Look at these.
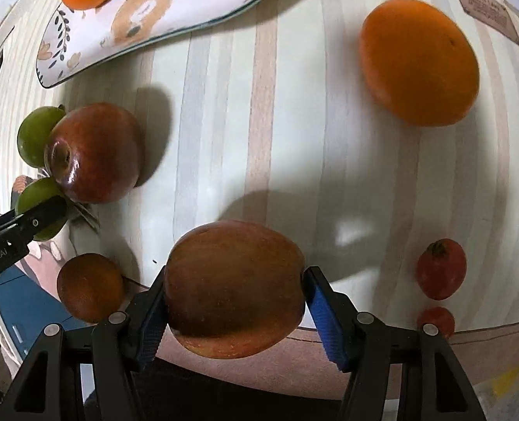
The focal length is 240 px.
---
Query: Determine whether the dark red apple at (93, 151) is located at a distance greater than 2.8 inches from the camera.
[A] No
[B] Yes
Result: [B] Yes
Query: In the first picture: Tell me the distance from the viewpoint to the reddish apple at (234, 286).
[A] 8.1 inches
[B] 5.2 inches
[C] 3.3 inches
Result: [C] 3.3 inches
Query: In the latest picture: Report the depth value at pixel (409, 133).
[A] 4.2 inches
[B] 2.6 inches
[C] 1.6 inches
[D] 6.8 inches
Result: [A] 4.2 inches
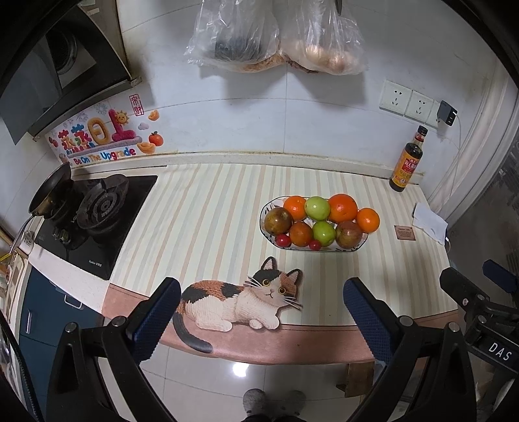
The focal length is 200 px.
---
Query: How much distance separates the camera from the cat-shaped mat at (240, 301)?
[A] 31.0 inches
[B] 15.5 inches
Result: [B] 15.5 inches
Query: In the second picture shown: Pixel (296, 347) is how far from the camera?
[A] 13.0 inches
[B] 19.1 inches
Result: [A] 13.0 inches
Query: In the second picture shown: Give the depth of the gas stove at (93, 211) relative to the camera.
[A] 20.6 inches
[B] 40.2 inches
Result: [A] 20.6 inches
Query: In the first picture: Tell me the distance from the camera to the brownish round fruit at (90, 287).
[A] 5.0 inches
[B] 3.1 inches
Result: [A] 5.0 inches
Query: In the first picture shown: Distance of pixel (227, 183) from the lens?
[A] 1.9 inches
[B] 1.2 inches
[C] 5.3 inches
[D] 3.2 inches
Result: [C] 5.3 inches
